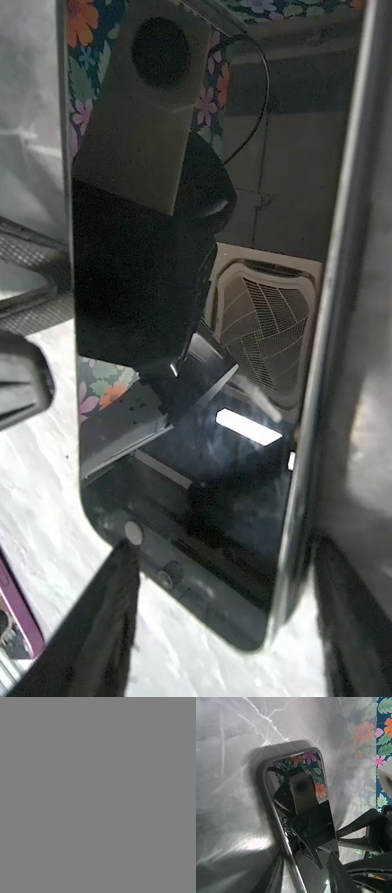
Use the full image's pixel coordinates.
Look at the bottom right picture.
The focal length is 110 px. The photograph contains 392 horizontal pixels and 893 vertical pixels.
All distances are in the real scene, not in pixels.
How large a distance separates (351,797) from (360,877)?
5.98 inches

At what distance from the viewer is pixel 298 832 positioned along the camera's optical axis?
96 mm

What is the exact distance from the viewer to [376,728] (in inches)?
17.41

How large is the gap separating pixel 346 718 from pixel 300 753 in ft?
0.52

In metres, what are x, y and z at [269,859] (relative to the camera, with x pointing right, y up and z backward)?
(-0.019, -0.050, -0.092)

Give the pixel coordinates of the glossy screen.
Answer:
[300, 807]

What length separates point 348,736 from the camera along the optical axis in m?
0.20

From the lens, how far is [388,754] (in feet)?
1.47

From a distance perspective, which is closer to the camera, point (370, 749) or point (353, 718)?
point (353, 718)

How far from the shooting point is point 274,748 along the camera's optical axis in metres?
0.09

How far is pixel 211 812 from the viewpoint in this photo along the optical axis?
6.5 cm

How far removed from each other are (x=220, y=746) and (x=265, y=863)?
0.08 metres

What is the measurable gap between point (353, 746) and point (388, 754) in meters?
0.39

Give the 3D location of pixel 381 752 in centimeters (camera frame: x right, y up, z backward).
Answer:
(40.8, 18.4, -46.4)

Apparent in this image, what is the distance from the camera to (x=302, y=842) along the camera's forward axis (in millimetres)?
99

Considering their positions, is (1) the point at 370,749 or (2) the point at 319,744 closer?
(2) the point at 319,744

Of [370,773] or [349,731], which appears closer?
[349,731]

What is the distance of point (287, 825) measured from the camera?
0.09 m
